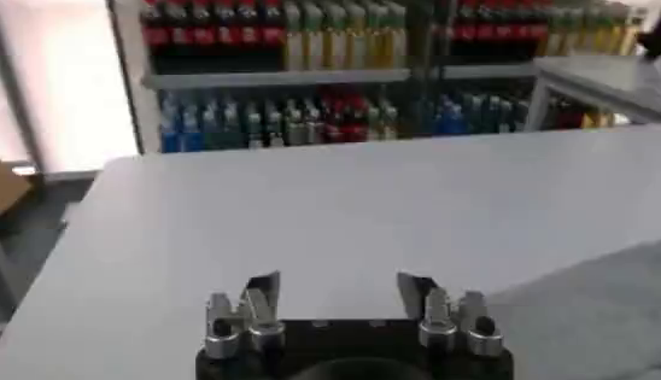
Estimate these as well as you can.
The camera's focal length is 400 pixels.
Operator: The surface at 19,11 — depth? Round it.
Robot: Roughly 155 cm.
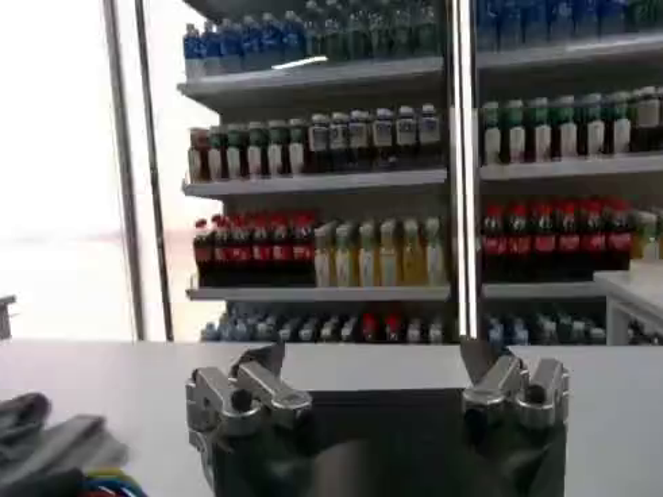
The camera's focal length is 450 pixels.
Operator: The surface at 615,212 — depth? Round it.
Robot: Roughly 124 cm.
